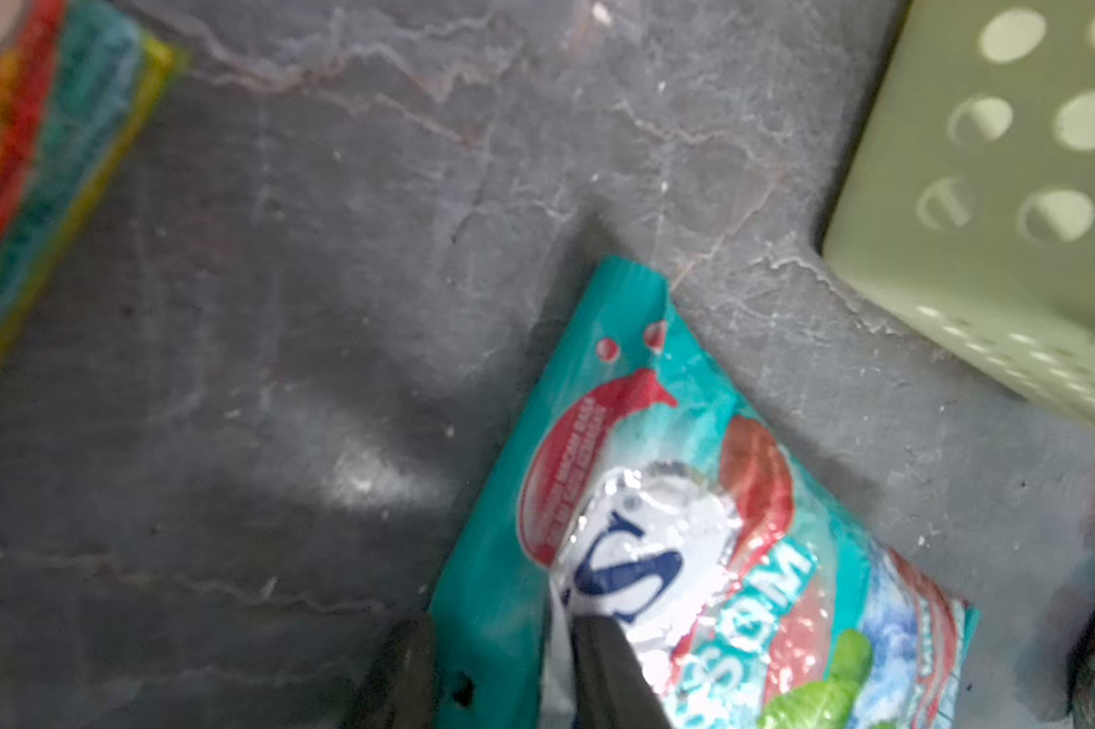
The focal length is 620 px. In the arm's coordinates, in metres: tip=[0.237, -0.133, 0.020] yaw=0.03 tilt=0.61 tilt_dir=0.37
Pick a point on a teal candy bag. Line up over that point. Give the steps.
Teal candy bag: pixel (652, 515)
Going straight down, the gripper lands at: (492, 657)
Error right in the picture ~ 0.023 m
Error up in the picture ~ 0.021 m
Picture right, in the arm's axes = (cos(yaw), sin(yaw)) = (cos(0.03), sin(0.03)) = (1.000, 0.030)
Picture up, in the arm's axes = (-sin(yaw), cos(yaw)) = (-0.030, 1.000)
Move = error right * picture right + error up * picture up = 0.023 * (1.000, 0.030) + 0.021 * (-0.030, 1.000) = (0.022, 0.022) m
Goal = tip + move = (0.237, -0.133) + (0.022, 0.022) = (0.259, -0.111) m
Length of the move = sqrt(0.022**2 + 0.022**2) = 0.031 m
Lined up to begin with (within 0.02 m)? 0.031 >= 0.02, so no
